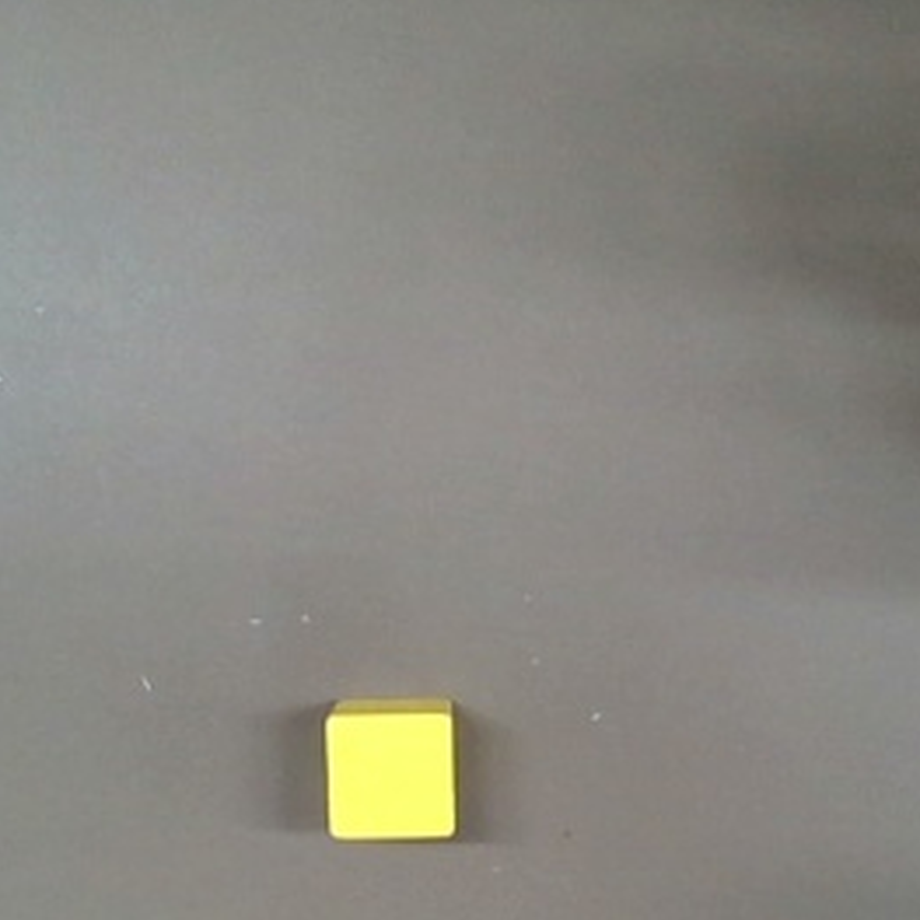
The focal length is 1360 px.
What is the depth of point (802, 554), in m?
0.58
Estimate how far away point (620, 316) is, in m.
0.58
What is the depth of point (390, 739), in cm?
53.7
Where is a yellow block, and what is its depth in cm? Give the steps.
Location: (386, 750)
Opposite edges: (390, 701), (390, 837)
Apparent size = 837 − 701 = 136 px
Actual size ≈ 5.4 cm
Depth = focal length × actual size ÷ apparent size = 1360 × 5.4 ÷ 136 = 54.0 cm
